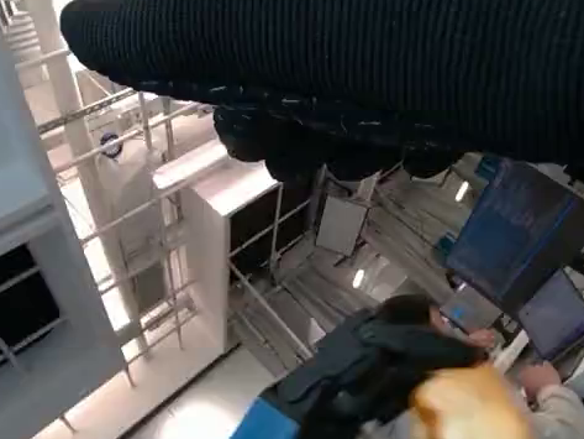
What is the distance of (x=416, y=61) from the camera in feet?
0.213

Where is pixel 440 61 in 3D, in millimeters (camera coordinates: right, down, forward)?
(19, -20, 64)

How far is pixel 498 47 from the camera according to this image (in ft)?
0.200

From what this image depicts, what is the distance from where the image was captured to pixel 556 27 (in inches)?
2.26

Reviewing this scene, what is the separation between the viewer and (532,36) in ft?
0.193

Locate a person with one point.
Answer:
(545, 428)

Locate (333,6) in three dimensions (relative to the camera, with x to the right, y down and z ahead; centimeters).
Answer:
(0.6, -2.8, 6.6)

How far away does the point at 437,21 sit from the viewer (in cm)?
6.3

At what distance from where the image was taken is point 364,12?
66mm

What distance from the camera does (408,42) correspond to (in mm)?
65

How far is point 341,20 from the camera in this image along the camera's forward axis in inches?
2.63
